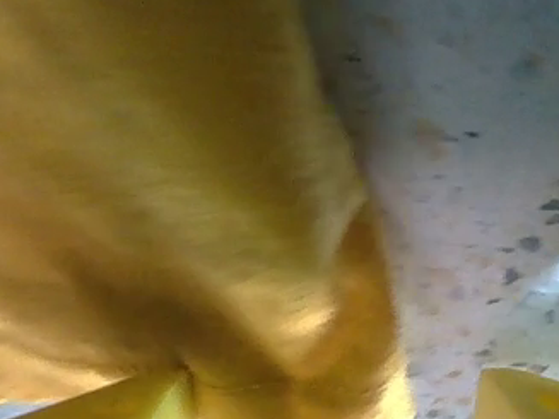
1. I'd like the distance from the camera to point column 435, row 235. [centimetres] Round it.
8 centimetres from the camera.
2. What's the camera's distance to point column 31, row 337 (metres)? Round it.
I'd estimate 0.11 metres.
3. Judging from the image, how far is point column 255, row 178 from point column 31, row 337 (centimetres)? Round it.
~5 centimetres
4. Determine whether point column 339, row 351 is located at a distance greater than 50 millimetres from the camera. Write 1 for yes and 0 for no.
1
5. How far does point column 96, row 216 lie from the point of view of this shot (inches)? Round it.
I'd estimate 3 inches.
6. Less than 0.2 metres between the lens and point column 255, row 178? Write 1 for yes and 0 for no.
1
